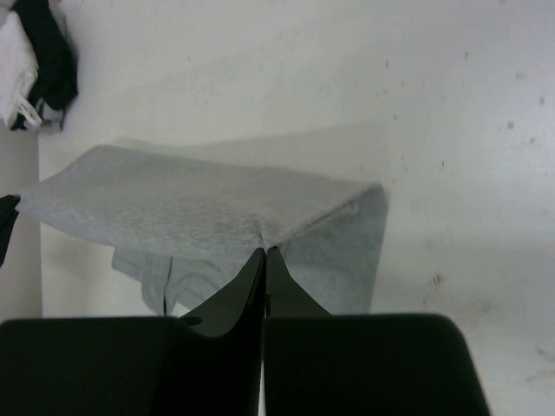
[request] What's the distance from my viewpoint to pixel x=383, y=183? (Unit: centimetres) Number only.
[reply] 25.4
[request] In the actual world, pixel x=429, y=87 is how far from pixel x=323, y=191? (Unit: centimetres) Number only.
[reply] 10.4
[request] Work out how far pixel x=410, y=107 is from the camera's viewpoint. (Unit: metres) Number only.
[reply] 0.242
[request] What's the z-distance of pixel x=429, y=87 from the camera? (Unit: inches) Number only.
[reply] 9.2
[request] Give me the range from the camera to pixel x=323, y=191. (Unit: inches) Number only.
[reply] 10.6
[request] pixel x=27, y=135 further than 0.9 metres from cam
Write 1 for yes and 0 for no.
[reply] 0
